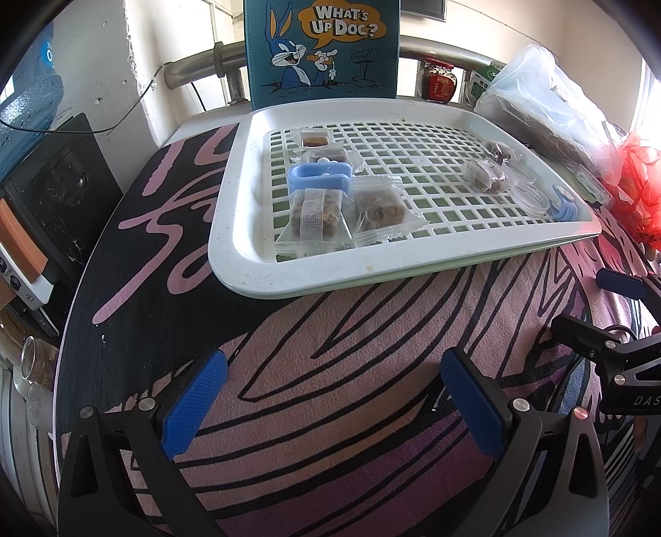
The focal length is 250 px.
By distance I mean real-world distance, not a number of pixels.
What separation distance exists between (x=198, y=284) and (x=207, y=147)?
213 millimetres

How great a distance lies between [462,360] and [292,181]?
13.4 cm

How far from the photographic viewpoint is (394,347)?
0.116m

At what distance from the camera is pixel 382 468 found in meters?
0.082

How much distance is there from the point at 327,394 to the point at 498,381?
87mm

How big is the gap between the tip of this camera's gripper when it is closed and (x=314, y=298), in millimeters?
25

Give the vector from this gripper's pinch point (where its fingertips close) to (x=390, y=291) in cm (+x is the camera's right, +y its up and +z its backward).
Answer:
(3.2, 2.7, -0.5)

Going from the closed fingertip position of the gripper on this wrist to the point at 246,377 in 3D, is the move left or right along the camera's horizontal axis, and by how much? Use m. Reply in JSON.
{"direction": "left", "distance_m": 0.040}

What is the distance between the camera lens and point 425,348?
0.378 ft

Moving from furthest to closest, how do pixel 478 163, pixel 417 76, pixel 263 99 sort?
1. pixel 417 76
2. pixel 263 99
3. pixel 478 163

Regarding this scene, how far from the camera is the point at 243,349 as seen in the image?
116mm

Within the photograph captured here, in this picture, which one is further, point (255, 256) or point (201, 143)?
point (201, 143)

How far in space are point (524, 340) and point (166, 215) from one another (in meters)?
0.276

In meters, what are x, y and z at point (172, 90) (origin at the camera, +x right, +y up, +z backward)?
(-0.322, 0.377, -0.330)

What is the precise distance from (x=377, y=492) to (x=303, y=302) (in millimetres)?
100

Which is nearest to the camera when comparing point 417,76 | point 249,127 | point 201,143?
point 249,127

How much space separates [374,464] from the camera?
0.084 meters

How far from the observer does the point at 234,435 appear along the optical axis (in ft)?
0.298

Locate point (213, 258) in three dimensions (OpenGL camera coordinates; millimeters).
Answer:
(-52, 8, -104)

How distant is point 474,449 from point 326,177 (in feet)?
0.547

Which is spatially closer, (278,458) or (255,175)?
(278,458)

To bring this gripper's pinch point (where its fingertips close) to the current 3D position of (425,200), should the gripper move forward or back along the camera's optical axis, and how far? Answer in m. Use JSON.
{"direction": "forward", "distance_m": 0.036}

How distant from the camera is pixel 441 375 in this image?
0.338 ft

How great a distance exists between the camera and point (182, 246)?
15.7 centimetres

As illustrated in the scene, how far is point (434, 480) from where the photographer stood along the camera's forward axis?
3.01 inches

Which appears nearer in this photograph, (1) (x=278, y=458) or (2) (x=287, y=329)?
(1) (x=278, y=458)

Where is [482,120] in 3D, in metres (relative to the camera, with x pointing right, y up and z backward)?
(0.206, 0.215, -0.254)
